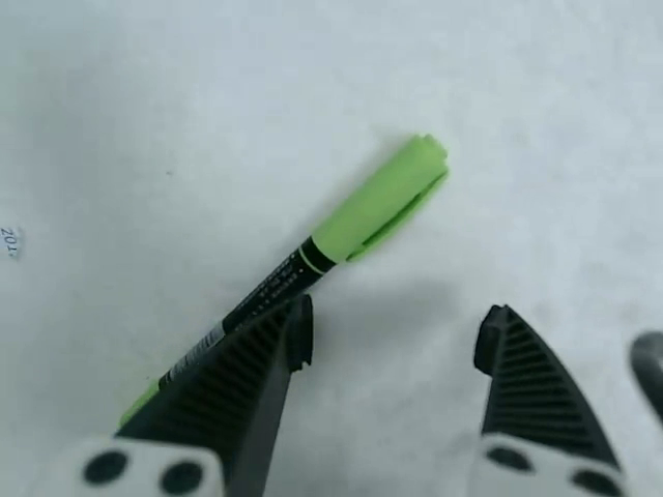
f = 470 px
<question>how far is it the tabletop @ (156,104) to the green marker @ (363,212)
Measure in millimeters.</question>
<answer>65 millimeters</answer>
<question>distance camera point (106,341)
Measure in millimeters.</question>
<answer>161 millimeters</answer>
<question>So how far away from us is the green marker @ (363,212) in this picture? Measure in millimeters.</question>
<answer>128 millimeters</answer>
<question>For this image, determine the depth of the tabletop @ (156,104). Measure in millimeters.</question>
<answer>130 millimeters</answer>
